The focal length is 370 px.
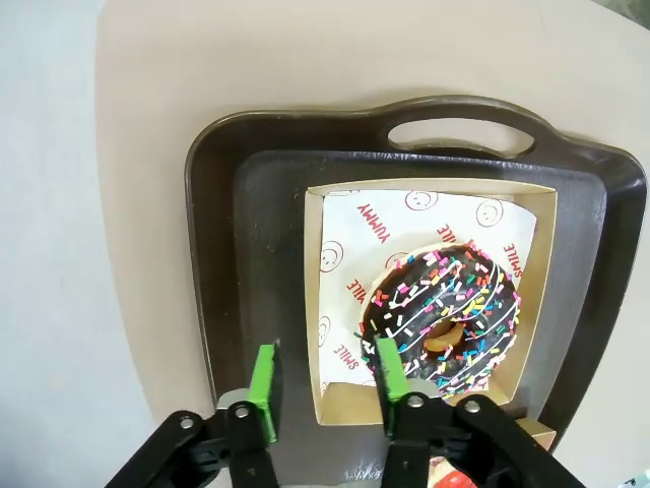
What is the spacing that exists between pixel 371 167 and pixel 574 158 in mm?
128

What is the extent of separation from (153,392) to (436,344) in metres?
0.213

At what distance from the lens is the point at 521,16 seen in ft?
0.544

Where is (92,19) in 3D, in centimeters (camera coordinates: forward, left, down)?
(16.4, 14.5, -14.3)

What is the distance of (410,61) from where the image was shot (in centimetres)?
17.8

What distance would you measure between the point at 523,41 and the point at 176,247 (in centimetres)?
24.5

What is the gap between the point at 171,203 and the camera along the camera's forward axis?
0.202 metres

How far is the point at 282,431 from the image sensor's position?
0.259 metres

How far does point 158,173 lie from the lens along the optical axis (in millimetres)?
196

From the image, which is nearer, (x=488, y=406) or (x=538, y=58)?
(x=488, y=406)

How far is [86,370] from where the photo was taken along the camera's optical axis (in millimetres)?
297

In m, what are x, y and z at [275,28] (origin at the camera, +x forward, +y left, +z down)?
(0.171, 0.026, -0.117)

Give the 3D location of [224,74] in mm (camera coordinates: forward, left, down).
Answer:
(179, 54, -94)

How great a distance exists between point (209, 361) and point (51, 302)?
191mm

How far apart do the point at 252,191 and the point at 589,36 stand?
24.2 centimetres

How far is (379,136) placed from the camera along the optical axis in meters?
0.177

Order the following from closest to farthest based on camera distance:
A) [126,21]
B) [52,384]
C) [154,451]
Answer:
[154,451] → [126,21] → [52,384]

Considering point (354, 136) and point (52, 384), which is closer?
point (354, 136)

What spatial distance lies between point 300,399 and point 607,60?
0.323m

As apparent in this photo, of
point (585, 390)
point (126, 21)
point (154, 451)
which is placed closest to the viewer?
point (154, 451)

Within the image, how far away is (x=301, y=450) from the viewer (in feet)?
0.878

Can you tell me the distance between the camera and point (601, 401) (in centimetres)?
27.3

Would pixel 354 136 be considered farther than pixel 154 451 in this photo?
Yes
